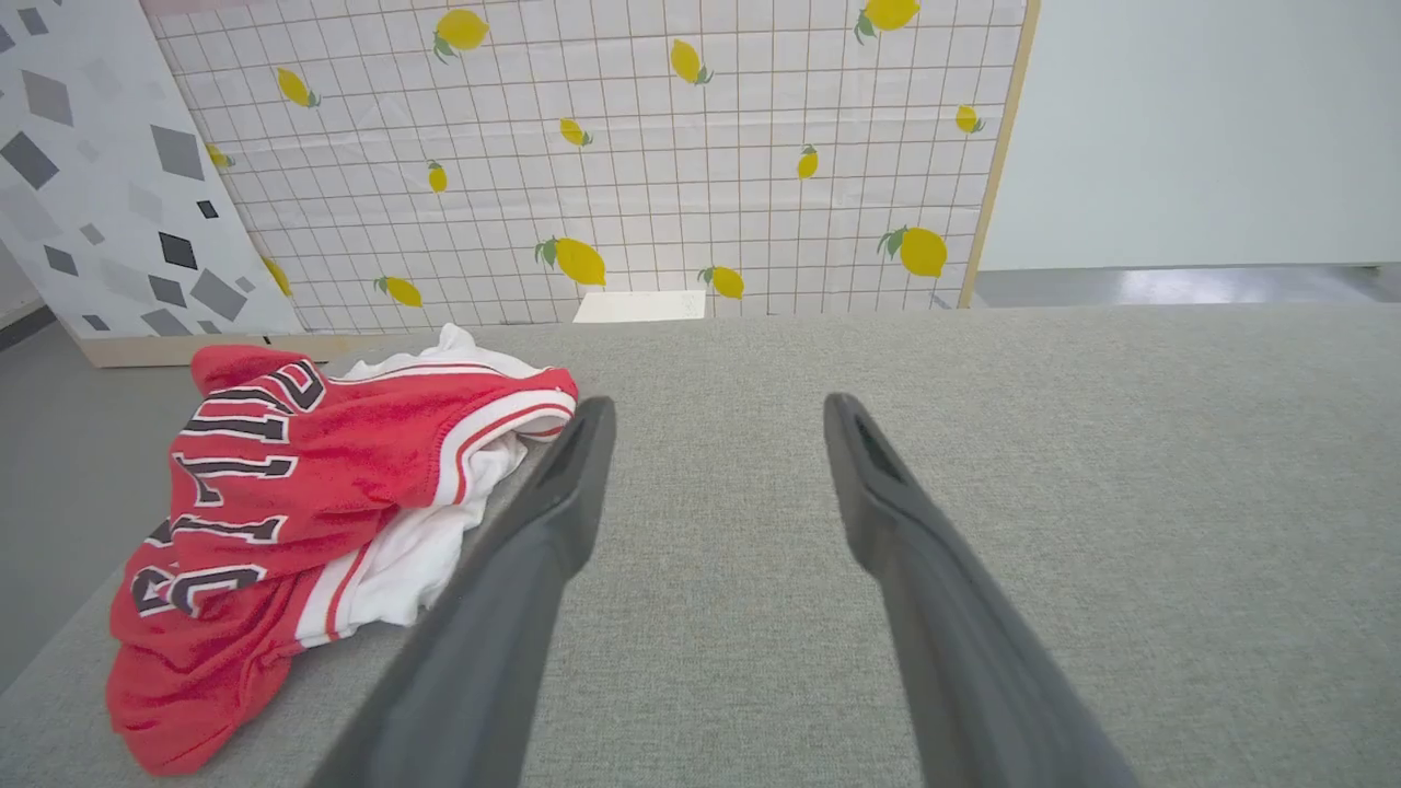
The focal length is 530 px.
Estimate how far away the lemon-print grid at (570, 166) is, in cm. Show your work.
Real span ≈ 120.4 cm
Edges: (234, 166), (990, 166)
Apparent span = 990 - 234 = 756 px
Depth = focal length · real span / apparent span = 530 · 120.4 / 756 = 84.4 cm
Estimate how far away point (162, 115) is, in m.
0.78
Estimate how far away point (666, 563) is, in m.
0.24
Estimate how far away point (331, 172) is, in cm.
84.0
